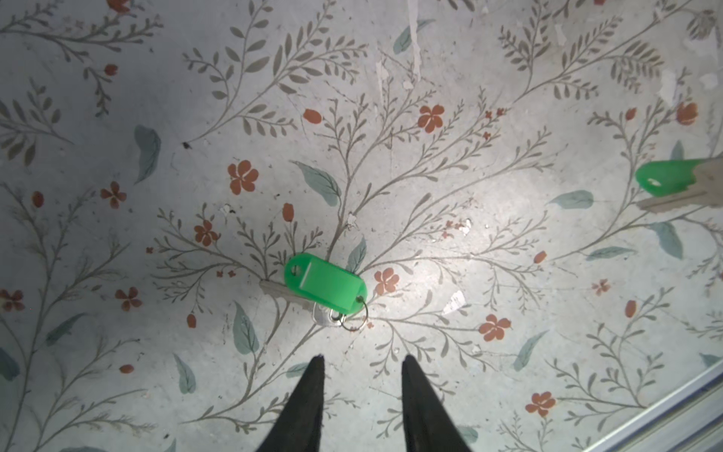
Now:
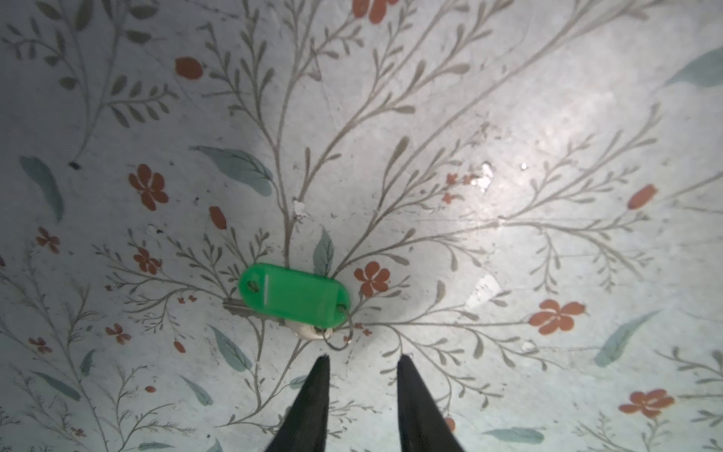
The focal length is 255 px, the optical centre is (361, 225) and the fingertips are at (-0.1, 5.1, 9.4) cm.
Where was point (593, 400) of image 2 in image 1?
[511, 400]
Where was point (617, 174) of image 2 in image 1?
[529, 241]
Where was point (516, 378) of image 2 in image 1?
[465, 377]
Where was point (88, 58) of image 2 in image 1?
[244, 87]
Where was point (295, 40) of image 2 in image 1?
[383, 125]
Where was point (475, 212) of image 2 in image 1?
[458, 247]
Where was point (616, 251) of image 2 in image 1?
[528, 287]
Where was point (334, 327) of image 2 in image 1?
[347, 316]
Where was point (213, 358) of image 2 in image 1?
[222, 336]
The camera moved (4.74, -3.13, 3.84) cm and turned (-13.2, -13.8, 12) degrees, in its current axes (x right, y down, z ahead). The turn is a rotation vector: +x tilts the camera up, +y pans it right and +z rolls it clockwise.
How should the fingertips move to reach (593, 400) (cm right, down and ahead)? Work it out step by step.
Match in image 1: (511, 400)
Lens distortion: small
Without the rotation = (511, 400) rotated by (13.2, 13.8, -12) degrees = (616, 307)
Parallax in y = 307 - 400 = -93 px
Pixels from centre = 307 - 225 = 82 px
Depth = (focal length * move down - pixels from centre * move ahead) / parallax = (255 * (-3.13) - 82 * 3.84) / (-93) = (-798.15 - 314.88) / (-93) = -1113.03 / (-93) = 12.0 cm
Right of the camera ≈ 11.0 cm
Down from the camera ≈ 7.8 cm
Offset = (right, down, depth) - fingertips = (11.0, 7.8, 12.0) - (-0.1, 5.1, 9.4) = (11.1, 2.7, 2.6) cm
Between the fingers? no
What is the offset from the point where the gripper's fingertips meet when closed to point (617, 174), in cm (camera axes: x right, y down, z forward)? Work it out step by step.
Match in image 1: (529, 241)
Lens distortion: small, but non-square pixels can throw off triangulation
Estimated depth ≈ 7.9 cm
Right of the camera = (x - centre x) * depth / focal length = (617 - 361) * 7.9 / 255 = 7.9 cm
Down from the camera = (y - centre y) * depth / focal length = (174 - 225) * 7.9 / 255 = -1.6 cm
Offset = (right, down, depth) - fingertips = (7.9, -1.6, 7.9) - (-0.1, 5.1, 9.4) = (8.0, -6.7, -1.5) cm
Between the fingers? no
